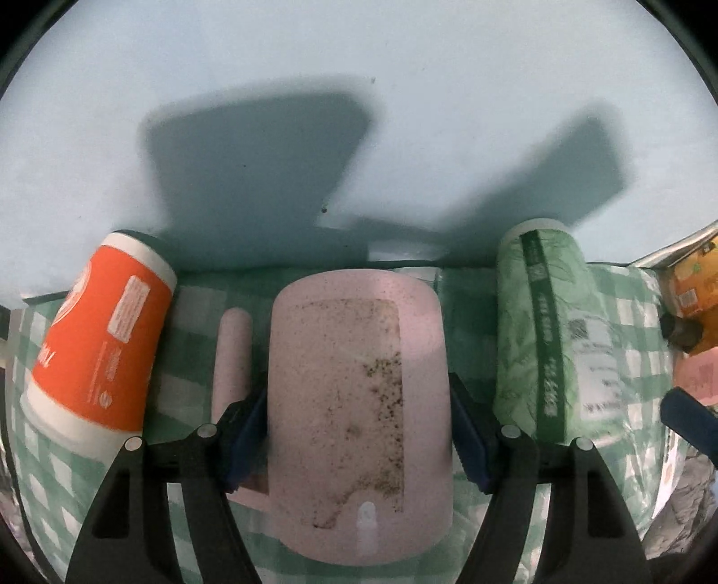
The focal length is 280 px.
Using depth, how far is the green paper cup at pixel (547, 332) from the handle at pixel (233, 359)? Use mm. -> 161 millimetres or so.
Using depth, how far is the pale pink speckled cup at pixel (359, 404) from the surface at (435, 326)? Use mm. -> 40 millimetres or so.
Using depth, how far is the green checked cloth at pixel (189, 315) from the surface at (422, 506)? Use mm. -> 175 millimetres or so.
